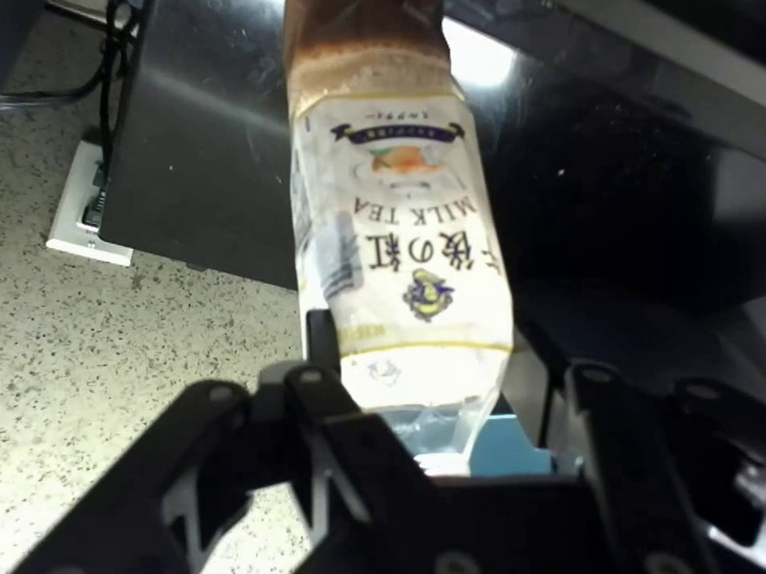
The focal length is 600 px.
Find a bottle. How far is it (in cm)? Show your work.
Position in the image: (397, 251)
Opposite edges: (296, 243), (492, 224)
Span in pixels = sqrt((492 - 296)^2 + (243 - 224)^2) = 197 px
True span ≈ 5.4 cm
Distance from the camera = focal length * true span / span in pixels = 600 * 5.4 / 197 = 16.4 cm
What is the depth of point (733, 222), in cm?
37.3
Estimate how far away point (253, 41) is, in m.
0.271
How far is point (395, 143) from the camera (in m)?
0.163
